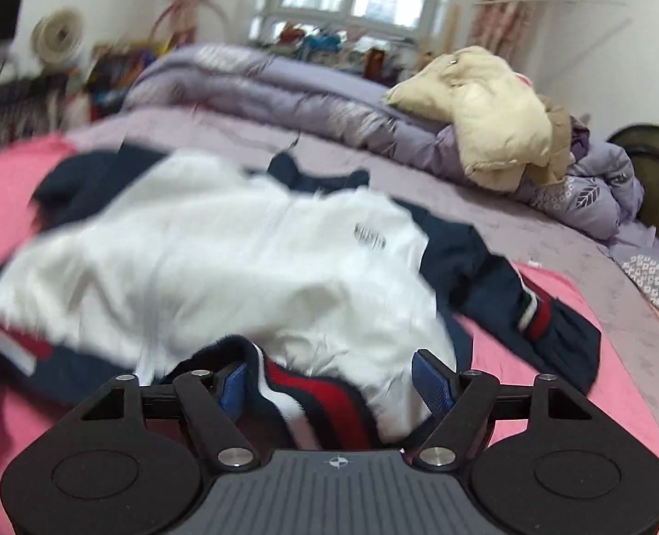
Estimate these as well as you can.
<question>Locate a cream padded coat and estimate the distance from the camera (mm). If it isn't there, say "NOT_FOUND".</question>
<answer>(492,115), 741 mm</answer>
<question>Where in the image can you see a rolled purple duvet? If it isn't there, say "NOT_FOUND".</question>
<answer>(286,96)</answer>
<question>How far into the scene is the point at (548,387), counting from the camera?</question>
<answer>Around 74 mm</answer>
